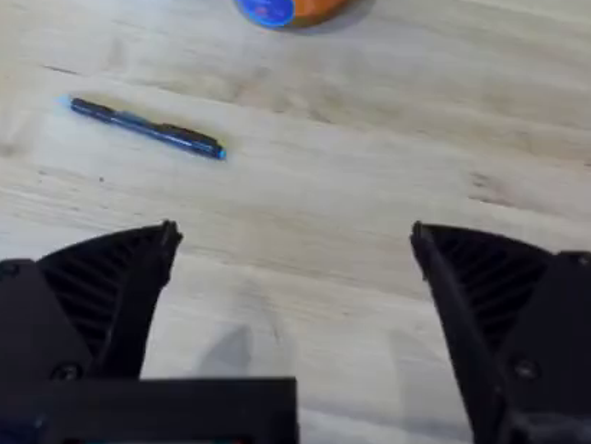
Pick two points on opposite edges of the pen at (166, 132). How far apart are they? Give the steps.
Actual size ≈ 12.9 cm
Edges: (71, 101), (224, 152)
Size in pixels = sqrt((224 - 71)^2 + (152 - 101)^2) = 161 px
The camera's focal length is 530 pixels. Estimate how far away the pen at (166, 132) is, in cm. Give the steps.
Distance = focal length * actual size / size in pixels = 530 * 12.9 / 161 = 42.5 cm
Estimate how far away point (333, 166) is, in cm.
42.6
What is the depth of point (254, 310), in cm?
37.2
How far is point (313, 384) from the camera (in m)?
0.356
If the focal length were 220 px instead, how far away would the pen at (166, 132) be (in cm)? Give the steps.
Distance = focal length * actual size / size in pixels = 220 * 12.9 / 161 = 17.6 cm
